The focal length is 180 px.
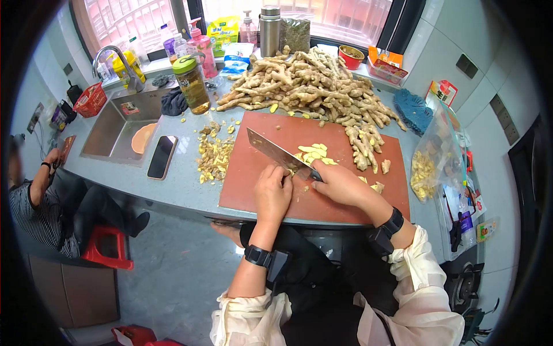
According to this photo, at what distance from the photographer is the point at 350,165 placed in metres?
0.459

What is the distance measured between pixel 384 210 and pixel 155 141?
669 mm

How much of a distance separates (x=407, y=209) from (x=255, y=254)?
43.8 cm

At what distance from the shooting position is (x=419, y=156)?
18.87 inches

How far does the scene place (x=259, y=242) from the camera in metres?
0.340

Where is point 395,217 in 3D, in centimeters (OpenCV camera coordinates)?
(22.4, 9.2, 26.9)

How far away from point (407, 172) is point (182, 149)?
723mm

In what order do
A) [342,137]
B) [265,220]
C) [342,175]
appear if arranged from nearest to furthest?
1. [342,175]
2. [265,220]
3. [342,137]

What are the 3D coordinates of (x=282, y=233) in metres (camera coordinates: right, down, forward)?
(0.014, 0.192, 0.505)

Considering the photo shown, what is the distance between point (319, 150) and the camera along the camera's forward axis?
46.5 cm

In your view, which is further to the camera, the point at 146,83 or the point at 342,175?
the point at 146,83

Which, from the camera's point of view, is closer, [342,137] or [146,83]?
[342,137]

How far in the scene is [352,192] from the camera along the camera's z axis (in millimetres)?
299

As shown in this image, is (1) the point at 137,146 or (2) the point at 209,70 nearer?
(2) the point at 209,70

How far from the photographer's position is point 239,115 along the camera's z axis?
53.1 centimetres

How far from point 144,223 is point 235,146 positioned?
1227mm

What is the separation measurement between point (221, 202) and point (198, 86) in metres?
0.344

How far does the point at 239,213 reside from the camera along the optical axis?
1.336 ft

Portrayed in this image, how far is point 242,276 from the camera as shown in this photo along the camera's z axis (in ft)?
1.008

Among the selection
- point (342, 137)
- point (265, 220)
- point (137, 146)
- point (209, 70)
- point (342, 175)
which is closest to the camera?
point (342, 175)

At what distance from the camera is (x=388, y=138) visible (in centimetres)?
49.4

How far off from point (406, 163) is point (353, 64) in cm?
45.5

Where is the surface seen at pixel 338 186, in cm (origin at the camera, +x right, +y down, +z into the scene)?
(11.4, 3.3, 31.3)
